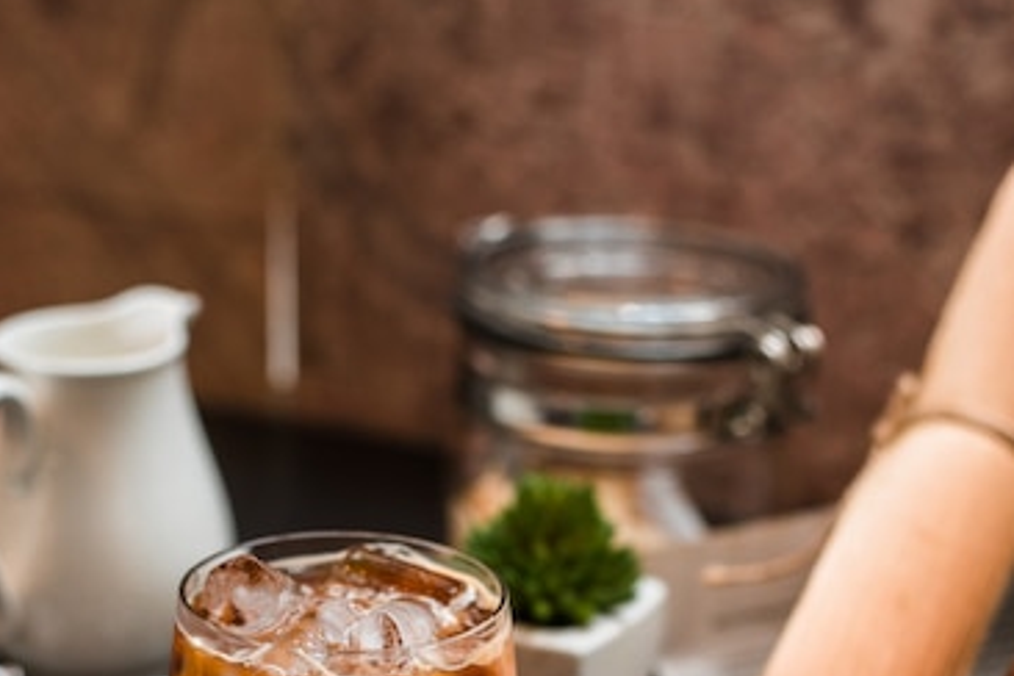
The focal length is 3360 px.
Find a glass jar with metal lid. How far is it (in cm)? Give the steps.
Location: (630, 369)
Edge pixels: (464, 339), (810, 400)
Apparent span = sqrt((810 - 464)**2 + (400 - 339)**2) = 351 px
True span ~ 9.8 cm
Depth = focal length * true span / apparent span = 3360 * 9.8 / 351 = 93.8 cm
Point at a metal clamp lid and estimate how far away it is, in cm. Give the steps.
Location: (633, 292)
Edge pixels: (461, 270), (818, 328)
Apparent span = sqrt((818 - 461)**2 + (328 - 270)**2) = 362 px
True span ~ 10.3 cm
Depth = focal length * true span / apparent span = 3360 * 10.3 / 362 = 95.6 cm
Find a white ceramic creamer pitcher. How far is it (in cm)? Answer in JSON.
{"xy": [81, 488], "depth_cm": 89.9}
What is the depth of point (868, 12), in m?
0.984
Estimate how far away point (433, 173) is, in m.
1.090
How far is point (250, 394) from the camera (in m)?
1.158
